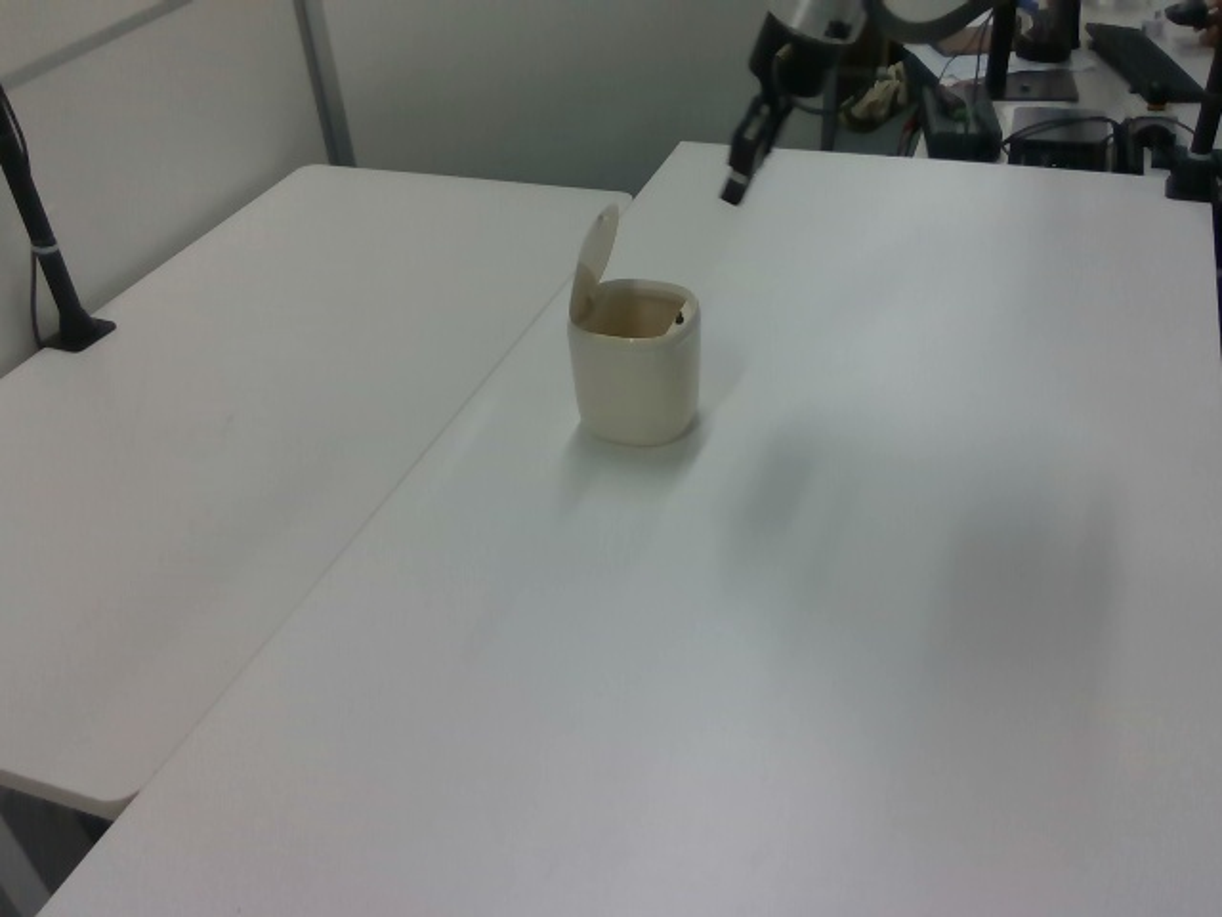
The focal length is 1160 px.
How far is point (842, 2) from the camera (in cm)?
96.5
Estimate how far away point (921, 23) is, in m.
0.86
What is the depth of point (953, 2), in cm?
84.4
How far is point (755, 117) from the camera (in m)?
1.04
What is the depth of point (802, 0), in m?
0.97
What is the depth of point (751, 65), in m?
1.03
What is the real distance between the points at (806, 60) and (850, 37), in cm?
4.1
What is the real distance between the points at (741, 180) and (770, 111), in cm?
8.7
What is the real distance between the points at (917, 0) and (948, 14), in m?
0.03
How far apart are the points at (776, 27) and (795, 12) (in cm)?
3.6
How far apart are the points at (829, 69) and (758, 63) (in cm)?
6.2
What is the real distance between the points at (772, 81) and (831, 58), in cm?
5.4
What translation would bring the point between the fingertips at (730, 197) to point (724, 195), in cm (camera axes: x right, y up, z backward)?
-0.6, 0.1, 0.6
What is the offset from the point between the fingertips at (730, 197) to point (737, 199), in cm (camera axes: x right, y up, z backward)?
0.6, -0.4, 0.9
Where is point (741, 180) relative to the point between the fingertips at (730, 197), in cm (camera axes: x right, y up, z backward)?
0.8, 1.0, 2.9
